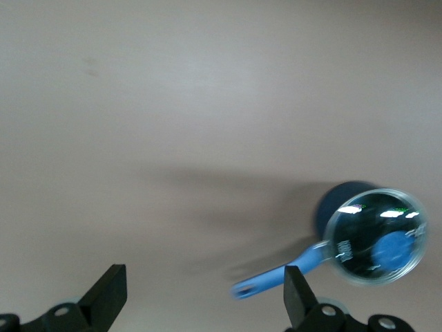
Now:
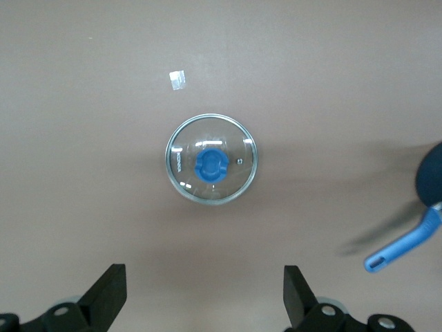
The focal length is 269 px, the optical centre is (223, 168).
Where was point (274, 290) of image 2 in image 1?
[149, 301]
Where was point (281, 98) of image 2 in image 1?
[180, 104]
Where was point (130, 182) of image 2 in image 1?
[14, 156]
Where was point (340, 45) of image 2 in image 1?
[246, 65]
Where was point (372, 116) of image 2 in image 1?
[270, 142]
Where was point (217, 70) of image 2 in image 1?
[120, 62]
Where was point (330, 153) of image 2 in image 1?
[223, 170]
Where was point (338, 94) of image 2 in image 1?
[238, 113]
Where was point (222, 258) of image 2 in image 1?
[99, 256]
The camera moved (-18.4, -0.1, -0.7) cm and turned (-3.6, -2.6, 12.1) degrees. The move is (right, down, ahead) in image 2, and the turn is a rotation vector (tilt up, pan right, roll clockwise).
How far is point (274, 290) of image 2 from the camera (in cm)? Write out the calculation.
Match in image 1: (149, 301)
Lens distortion: small
Corrected for the turn = (149, 301) rotated by (3.6, 2.6, -12.1) degrees = (190, 290)
Parallax in x = 190 - 274 = -84 px
Pixels from centre = 190 - 223 = -33 px
Depth = (focal length × move right - pixels from centre × move ahead) / parallax = (269 × (-18.4) - (-33) × (-0.7)) / (-84) = (-4949.6 - 23.1) / (-84) = -4972.7 / (-84) = 59.2 cm
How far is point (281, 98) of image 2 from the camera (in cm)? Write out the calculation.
Match in image 1: (180, 104)
Lens distortion: small
Corrected for the turn = (180, 104) rotated by (3.6, 2.6, -12.1) degrees = (177, 96)
Parallax in x = 177 - 281 = -104 px
Pixels from centre = 177 - 223 = -46 px
Depth = (focal length × move right - pixels from centre × move ahead) / parallax = (269 × (-18.4) - (-46) × (-0.7)) / (-104) = (-4949.6 - 32.2) / (-104) = -4981.8 / (-104) = 47.9 cm
